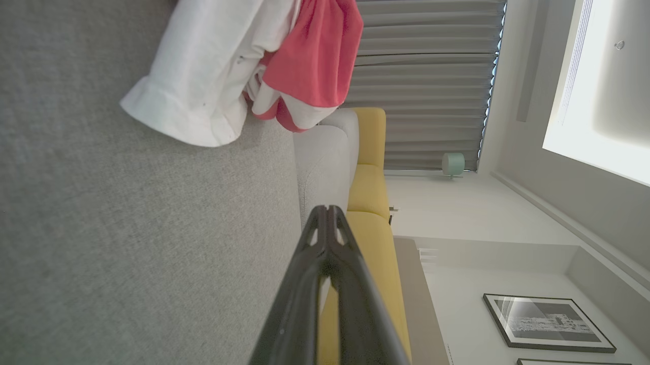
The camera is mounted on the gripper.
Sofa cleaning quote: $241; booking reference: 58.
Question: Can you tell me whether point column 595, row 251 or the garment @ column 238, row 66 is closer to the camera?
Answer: the garment @ column 238, row 66

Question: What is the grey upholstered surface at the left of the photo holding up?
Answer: Red and white cloth items are resting on the grey upholstered surface.

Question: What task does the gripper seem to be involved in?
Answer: Picking up clothes from a sofa

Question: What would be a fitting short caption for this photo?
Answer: Robot gripper over a living room sofa

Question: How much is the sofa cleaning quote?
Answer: The sofa cleaning quote is $241.

